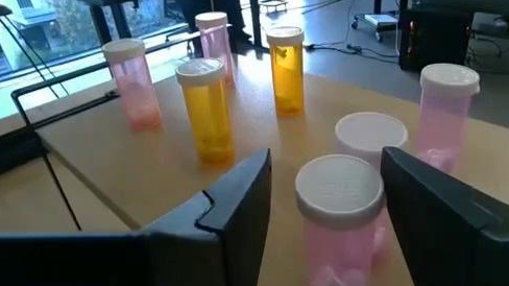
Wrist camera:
If the white cap at pixel x=338, y=181 is handed over to where the pink bottle at pixel x=122, y=50 sits, which way does it travel in the image, right or left? Format: JSON

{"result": "left"}

Turn this picture upside down. Is the white cap at pixel x=338, y=181 then on the right or left of the pink bottle at pixel x=122, y=50? Format: JSON

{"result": "left"}

If a flash went off at the camera, which object would its light reach last, the white cap at pixel x=338, y=181 or the pink bottle at pixel x=122, y=50? Format: JSON

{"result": "the pink bottle"}

Which would a lidar pulse from the camera bounce back from sooner: the pink bottle at pixel x=122, y=50 or the white cap at pixel x=338, y=181? Format: JSON

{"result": "the white cap"}

